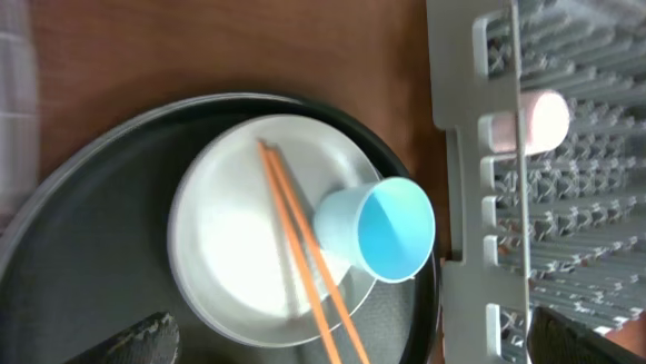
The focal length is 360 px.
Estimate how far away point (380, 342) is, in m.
0.368
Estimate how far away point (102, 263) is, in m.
0.243
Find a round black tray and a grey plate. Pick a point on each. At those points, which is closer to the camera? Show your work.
Round black tray: at (87, 279), depth ~ 23.8 cm
Grey plate: at (236, 273), depth ~ 28.8 cm
Depths: 23.8 < 28.8
Closer: round black tray
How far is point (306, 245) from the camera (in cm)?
31.1
